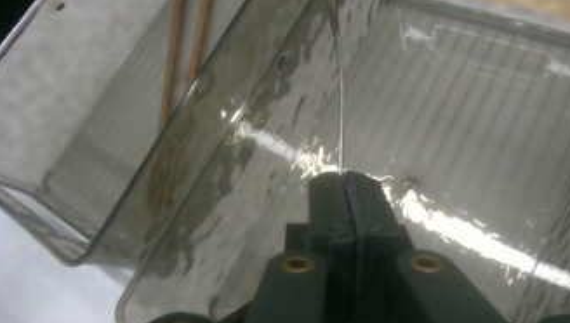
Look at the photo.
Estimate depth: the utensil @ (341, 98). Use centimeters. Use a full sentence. In camera coordinates, the utensil @ (341, 98) has a depth of 25.0 cm.
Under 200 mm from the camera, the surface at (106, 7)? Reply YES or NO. NO.
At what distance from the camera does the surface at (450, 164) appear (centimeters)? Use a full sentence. The surface at (450, 164) lies at roughly 21.6 cm from the camera.
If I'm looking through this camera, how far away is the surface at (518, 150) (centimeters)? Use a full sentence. In camera coordinates, the surface at (518, 150) has a depth of 20.8 cm.
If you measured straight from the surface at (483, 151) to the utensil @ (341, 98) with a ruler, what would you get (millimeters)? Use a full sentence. Measured in 3D, the distance from the surface at (483, 151) to the utensil @ (341, 98) is 94 mm.
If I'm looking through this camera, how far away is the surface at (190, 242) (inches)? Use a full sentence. The surface at (190, 242) lies at roughly 7.4 in from the camera.
